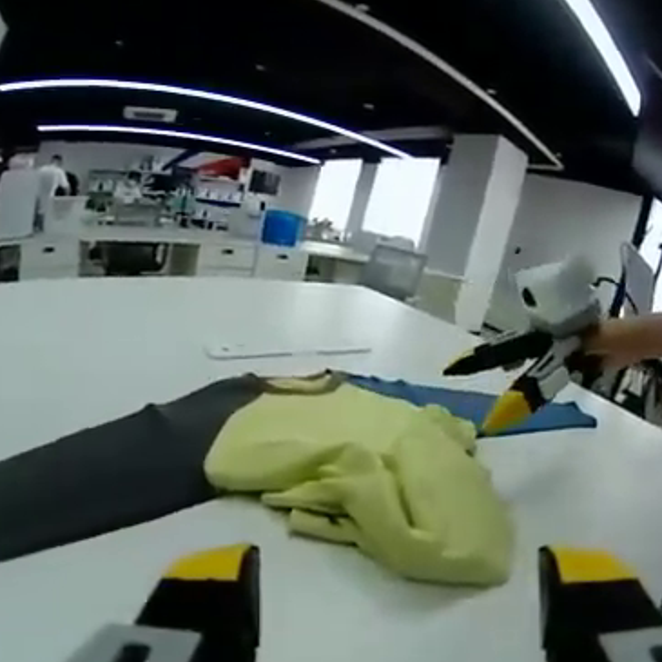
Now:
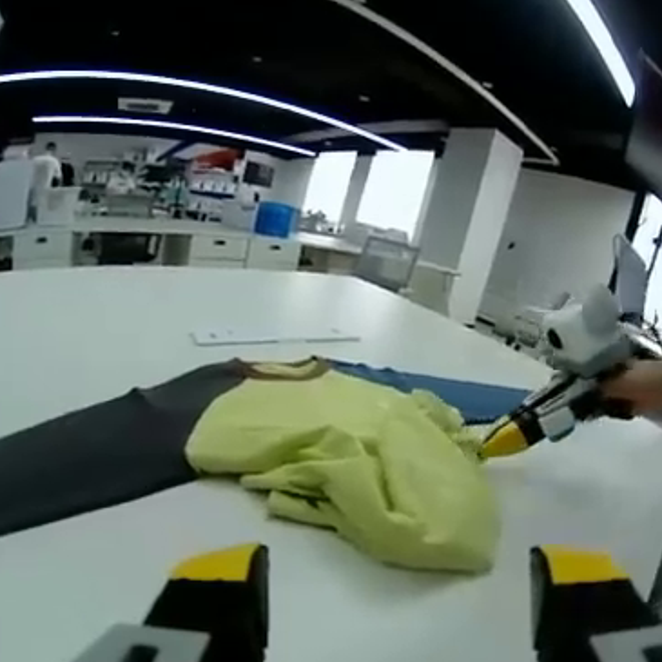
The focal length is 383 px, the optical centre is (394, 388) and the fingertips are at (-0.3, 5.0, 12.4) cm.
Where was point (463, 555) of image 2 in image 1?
[479, 569]
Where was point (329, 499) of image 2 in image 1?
[349, 516]
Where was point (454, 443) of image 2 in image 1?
[468, 457]
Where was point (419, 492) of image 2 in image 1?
[437, 507]
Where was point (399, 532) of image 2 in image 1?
[419, 547]
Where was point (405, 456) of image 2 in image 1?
[421, 471]
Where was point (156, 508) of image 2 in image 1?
[177, 527]
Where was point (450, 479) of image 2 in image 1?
[466, 494]
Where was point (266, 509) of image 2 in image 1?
[287, 526]
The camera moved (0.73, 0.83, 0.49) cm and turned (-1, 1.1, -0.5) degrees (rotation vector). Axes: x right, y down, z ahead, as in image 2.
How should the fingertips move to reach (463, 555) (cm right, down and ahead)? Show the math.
Match in image 1: (479, 569)
Lens distortion: too large to triangulate
Depth by eye ≈ 24.3 cm
Right of the camera ≈ 4.7 cm
Down from the camera ≈ 11.5 cm
From the fingertips = (right, down, depth) - fingertips = (4.7, 11.5, 24.3) - (-0.3, 5.0, 12.4) = (5.0, 6.5, 11.9) cm
Between the fingers? no
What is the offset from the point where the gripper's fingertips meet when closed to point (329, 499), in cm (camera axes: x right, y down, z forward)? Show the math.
Match in image 1: (349, 516)
Lens distortion: small
With the camera's turn undone = (349, 516) rotated by (1, -1.1, 0.5) degrees = (341, 508)
Parallax in x = 341 - 329 = 12 px
Pixels from centre = 341 - 394 = -53 px
Depth = (focal length · move right - pixels from centre · move ahead) / parallax = (383 · 0.73 - (-53) · 0.49) / 12 = (279.59 - (-25.97)) / 12 = 305.56 / 12 = 25.5 cm
Right of the camera ≈ -4.6 cm
Down from the camera ≈ 7.7 cm
From the fingertips = (right, down, depth) - fingertips = (-4.6, 7.7, 25.5) - (-0.3, 5.0, 12.4) = (-4.3, 2.7, 13.1) cm
Between the fingers? no
